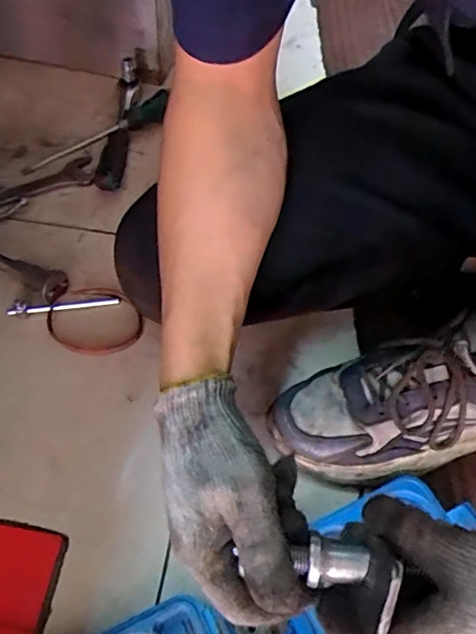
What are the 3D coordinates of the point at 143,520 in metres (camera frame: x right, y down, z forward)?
(-0.079, 0.171, 0.410)

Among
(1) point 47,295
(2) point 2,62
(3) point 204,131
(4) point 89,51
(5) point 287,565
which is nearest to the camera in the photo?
(5) point 287,565

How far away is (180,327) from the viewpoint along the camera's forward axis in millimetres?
321

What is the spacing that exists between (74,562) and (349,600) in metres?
0.225

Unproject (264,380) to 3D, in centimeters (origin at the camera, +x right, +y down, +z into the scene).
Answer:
(2.5, 6.1, 48.1)

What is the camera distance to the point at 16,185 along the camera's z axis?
603 millimetres

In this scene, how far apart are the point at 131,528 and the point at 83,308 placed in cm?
22.9

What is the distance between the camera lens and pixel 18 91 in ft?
2.324

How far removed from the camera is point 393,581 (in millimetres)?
239

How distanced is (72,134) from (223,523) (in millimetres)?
546

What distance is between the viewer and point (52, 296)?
514 mm

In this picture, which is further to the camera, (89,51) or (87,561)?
(89,51)

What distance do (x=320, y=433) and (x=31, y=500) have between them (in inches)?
9.77

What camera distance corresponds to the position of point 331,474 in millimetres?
426

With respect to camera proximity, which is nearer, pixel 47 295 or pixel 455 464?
pixel 455 464

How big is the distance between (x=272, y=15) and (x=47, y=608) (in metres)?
0.441

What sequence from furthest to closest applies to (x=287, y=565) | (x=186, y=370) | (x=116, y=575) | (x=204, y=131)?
(x=116, y=575)
(x=204, y=131)
(x=186, y=370)
(x=287, y=565)

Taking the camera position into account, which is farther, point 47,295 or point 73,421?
point 47,295

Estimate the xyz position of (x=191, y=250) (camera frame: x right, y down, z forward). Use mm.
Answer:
(-30, -42, 334)

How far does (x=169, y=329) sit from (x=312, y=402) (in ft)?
0.528

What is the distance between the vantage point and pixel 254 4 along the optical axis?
0.314 m

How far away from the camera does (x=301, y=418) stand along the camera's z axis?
1.378 ft

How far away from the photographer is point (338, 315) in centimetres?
52.5
